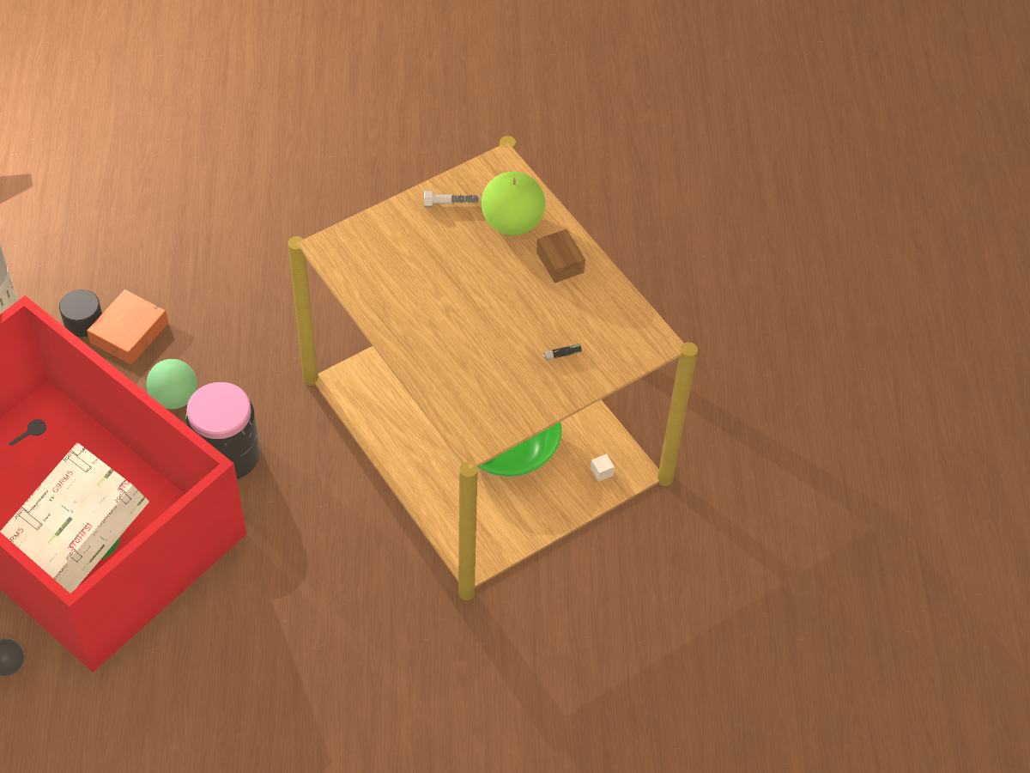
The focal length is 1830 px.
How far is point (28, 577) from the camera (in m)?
2.138
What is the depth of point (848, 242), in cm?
265.3
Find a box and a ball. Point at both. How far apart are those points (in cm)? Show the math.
Box: at (128, 326), depth ≈ 249.1 cm
Ball: at (172, 383), depth ≈ 240.3 cm
Offset across the image ≈ 10.8 cm
Depth offset = 249.1 - 240.3 = 8.8 cm
Distance = √(offset across the image² + depth offset²) = √(10.8² + 8.8²) = 13.9 cm
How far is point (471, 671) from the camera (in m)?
2.247
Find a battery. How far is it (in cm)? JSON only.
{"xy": [562, 351], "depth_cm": 215.3}
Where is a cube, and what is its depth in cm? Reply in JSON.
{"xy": [602, 467], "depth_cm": 238.7}
